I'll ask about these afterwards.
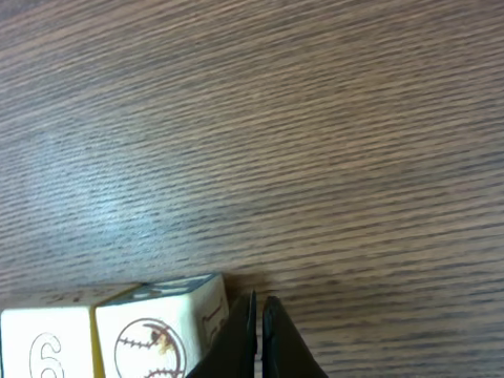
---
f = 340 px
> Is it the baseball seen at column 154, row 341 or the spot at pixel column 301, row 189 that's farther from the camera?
The spot at pixel column 301, row 189
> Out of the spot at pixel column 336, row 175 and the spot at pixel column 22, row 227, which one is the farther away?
The spot at pixel column 22, row 227
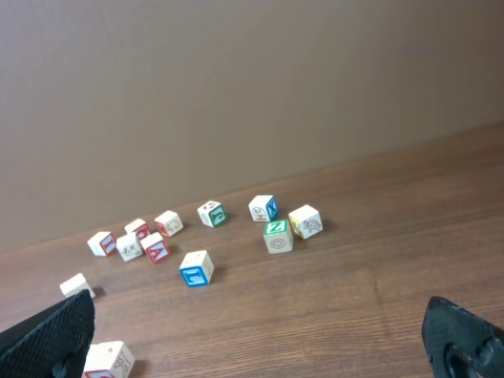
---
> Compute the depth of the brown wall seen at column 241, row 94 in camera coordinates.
22.8 in
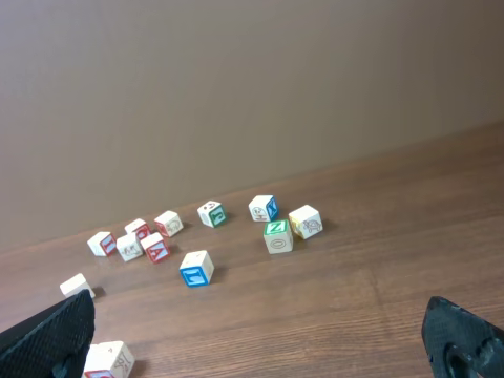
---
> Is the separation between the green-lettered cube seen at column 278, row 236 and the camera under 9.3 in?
No
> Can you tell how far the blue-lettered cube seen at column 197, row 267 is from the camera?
16.4 in
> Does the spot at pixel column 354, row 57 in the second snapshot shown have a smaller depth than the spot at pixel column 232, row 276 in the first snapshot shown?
No
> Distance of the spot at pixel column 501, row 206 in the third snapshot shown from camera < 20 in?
Yes
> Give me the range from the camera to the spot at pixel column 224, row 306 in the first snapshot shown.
4.4 in
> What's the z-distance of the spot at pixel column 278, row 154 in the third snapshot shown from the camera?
24.5 in
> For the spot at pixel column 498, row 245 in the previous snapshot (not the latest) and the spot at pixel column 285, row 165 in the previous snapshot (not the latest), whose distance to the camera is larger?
The spot at pixel column 285, row 165 in the previous snapshot (not the latest)
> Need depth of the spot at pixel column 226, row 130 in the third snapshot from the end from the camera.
4.8 in
